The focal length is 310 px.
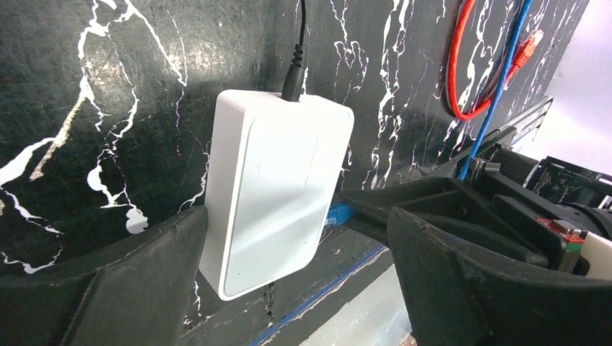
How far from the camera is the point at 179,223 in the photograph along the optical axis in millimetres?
119

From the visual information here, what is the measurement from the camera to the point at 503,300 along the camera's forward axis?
0.065 meters

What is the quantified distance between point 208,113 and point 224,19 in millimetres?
37

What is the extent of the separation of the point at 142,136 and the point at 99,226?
1.56 inches

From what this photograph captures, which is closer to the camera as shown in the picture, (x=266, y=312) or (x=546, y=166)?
(x=266, y=312)

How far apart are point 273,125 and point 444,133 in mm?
253

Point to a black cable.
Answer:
[296, 65]

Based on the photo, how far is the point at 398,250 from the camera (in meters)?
0.133

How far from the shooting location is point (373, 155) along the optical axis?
0.239m

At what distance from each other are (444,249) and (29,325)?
0.098 meters

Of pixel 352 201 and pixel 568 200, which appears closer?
pixel 352 201

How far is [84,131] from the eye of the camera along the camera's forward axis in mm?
102

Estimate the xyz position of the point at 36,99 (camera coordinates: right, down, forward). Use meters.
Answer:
(-0.078, -0.023, 0.091)

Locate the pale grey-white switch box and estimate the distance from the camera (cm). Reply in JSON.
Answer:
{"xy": [278, 187], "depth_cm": 14.3}

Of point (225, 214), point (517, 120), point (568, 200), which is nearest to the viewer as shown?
point (225, 214)

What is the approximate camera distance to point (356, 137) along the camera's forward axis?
21.2cm

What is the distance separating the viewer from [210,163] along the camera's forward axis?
0.135 metres

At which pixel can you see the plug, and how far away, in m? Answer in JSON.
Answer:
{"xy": [338, 213], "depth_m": 0.209}

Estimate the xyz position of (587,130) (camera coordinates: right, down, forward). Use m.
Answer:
(0.541, -0.087, 0.580)

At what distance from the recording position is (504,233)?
0.515 feet
